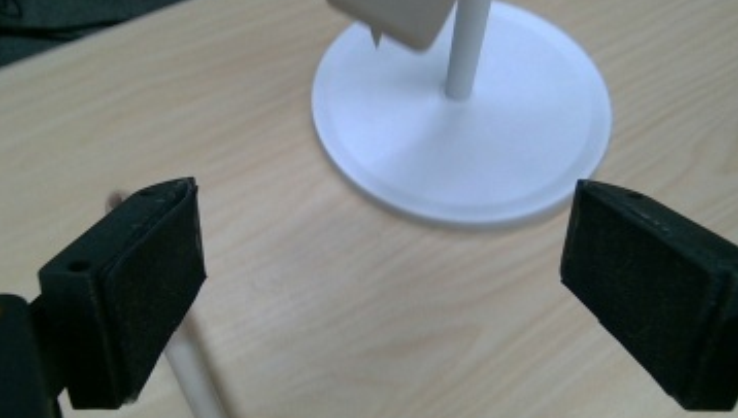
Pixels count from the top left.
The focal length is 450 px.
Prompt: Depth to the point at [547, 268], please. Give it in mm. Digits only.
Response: 271

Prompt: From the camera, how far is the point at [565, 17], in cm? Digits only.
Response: 37.4

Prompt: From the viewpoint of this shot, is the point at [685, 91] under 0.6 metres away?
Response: yes

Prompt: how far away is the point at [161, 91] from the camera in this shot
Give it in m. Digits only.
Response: 0.338

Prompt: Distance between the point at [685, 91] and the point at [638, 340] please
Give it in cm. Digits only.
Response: 33.1

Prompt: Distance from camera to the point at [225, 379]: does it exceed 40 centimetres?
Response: no

